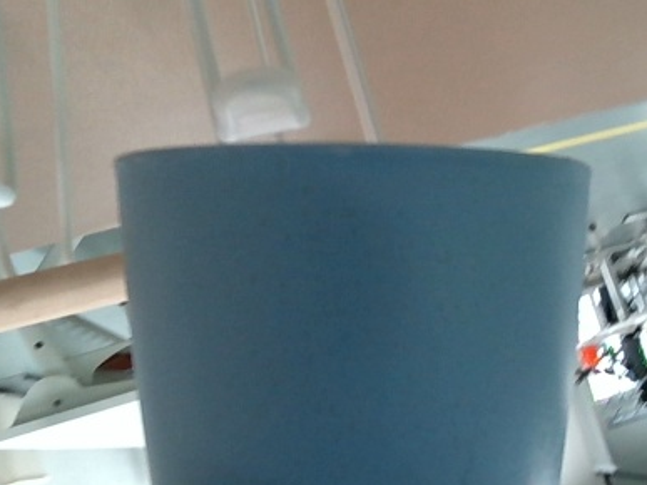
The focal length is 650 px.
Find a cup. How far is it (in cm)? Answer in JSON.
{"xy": [350, 408], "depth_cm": 8.0}
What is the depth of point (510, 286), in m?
0.083
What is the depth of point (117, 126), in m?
0.406
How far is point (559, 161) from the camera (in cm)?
8.5
